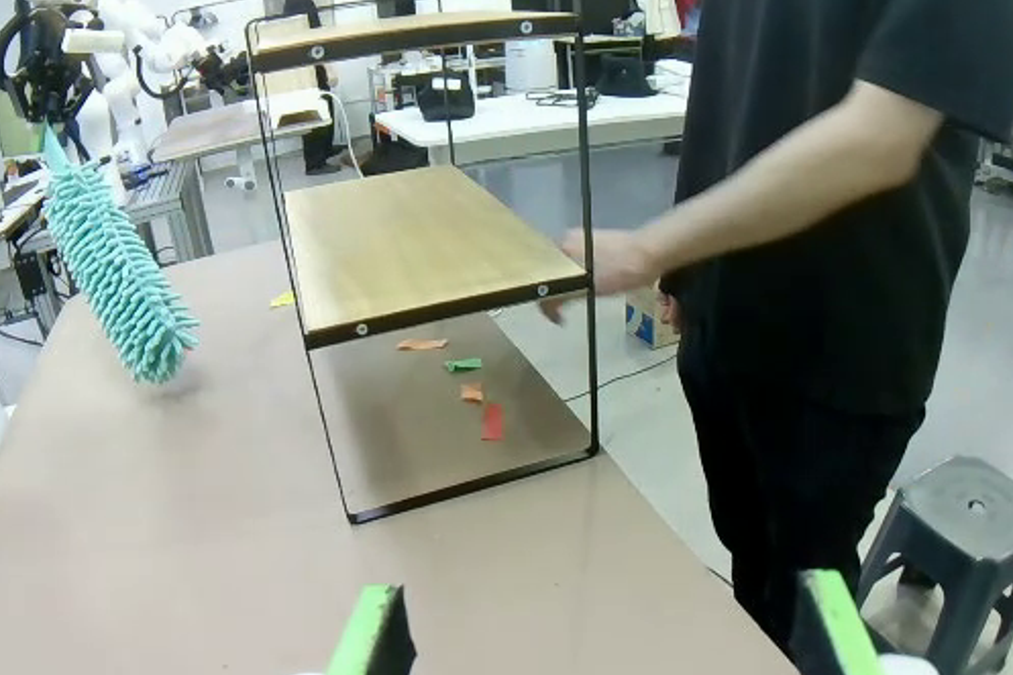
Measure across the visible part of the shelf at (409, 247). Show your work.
Real size ≈ 20.4 cm
Endpoints: (290, 272), (526, 223)
Apparent size = √((526 - 290)² + (272 - 223)²) = 241 px
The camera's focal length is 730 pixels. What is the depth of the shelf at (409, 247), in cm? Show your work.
Depth = focal length · real size / apparent size = 730 · 20.4 / 241 = 61.8 cm
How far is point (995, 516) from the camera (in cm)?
106.6
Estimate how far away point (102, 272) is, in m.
0.682
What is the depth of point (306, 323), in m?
0.473
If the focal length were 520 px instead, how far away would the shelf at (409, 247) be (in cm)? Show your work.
Depth = focal length · real size / apparent size = 520 · 20.4 / 241 = 44.0 cm
